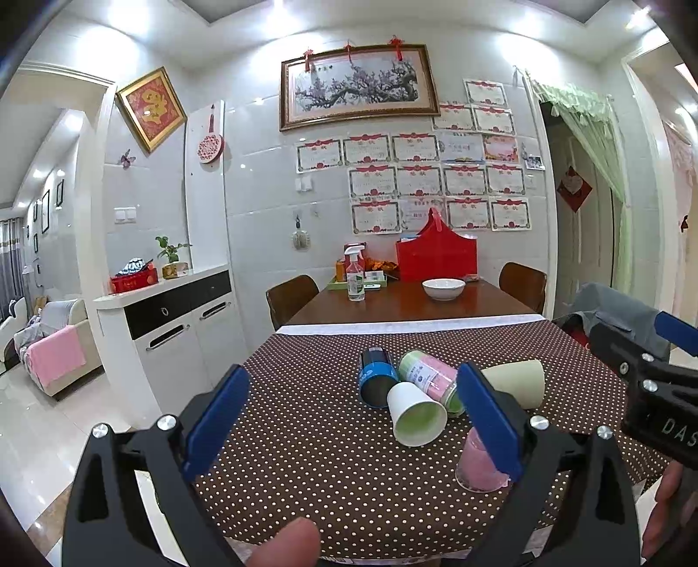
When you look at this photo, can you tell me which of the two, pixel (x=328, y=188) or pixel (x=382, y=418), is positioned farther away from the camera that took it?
pixel (x=328, y=188)
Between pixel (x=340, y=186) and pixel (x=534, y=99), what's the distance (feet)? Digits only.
4.9
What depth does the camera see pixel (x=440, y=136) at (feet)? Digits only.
4.3
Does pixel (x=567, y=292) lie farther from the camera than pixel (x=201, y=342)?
Yes
